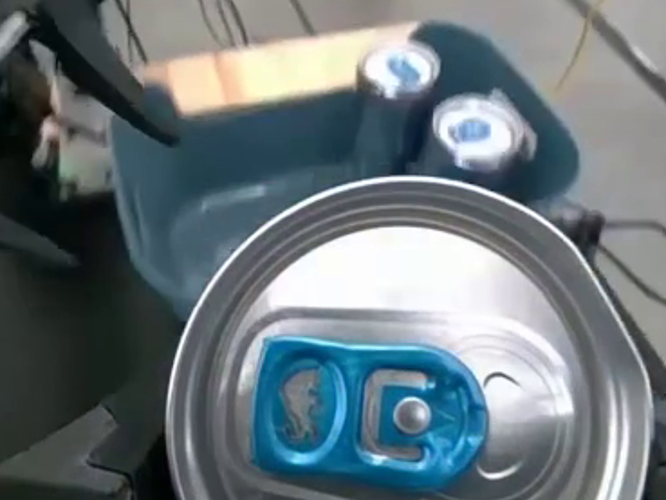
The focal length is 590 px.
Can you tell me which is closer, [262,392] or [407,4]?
[262,392]

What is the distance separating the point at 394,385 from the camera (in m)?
0.072

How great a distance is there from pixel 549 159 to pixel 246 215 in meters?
0.219

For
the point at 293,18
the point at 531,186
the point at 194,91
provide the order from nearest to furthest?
the point at 531,186
the point at 194,91
the point at 293,18

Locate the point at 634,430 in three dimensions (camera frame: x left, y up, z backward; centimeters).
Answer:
(-3.3, -2.0, -6.6)

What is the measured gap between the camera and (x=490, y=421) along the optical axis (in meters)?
0.071

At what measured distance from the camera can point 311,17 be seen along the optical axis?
82.91 inches

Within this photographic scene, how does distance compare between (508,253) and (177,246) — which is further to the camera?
(177,246)

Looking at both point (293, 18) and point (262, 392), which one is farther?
point (293, 18)

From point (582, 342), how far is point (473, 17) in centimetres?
228.2

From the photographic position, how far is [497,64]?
1.383 feet

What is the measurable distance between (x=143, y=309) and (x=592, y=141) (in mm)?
1647

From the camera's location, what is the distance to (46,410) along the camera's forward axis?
0.373 metres

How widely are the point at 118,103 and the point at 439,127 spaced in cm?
18.5

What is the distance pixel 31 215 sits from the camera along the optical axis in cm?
44.4

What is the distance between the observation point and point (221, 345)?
74mm

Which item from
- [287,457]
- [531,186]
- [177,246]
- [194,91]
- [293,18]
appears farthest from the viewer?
[293,18]

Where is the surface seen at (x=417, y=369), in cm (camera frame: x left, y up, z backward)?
(-1.0, -1.4, -7.1)

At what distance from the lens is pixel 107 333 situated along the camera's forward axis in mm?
409

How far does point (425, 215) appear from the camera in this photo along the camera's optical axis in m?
0.080

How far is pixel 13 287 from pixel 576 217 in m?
0.423

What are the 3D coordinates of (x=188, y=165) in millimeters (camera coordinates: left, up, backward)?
(107, 63, -429)
